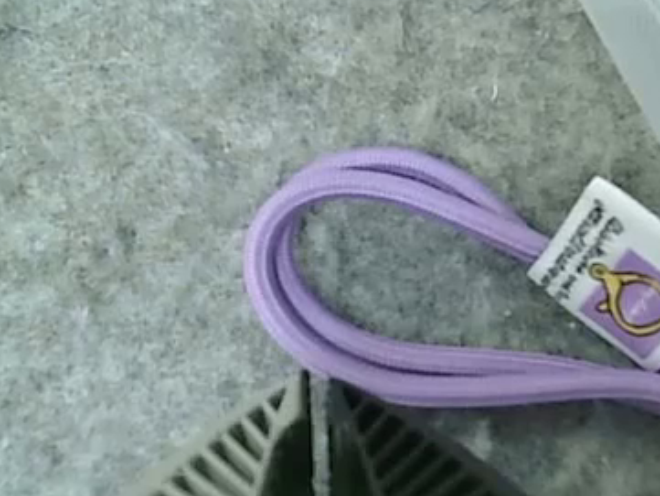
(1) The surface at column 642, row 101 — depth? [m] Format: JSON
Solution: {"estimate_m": 0.164}
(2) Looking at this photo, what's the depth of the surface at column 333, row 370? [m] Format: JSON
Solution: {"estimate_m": 0.148}
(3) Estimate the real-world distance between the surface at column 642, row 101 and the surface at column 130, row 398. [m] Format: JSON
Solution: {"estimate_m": 0.116}
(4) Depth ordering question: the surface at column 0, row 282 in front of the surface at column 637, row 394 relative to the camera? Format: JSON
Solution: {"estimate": false}
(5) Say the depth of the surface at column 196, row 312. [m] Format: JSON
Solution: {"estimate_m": 0.160}
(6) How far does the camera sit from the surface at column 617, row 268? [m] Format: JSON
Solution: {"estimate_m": 0.142}
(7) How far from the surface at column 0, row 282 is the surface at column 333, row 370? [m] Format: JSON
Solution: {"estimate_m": 0.068}
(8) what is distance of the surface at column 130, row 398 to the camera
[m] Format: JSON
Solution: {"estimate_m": 0.157}
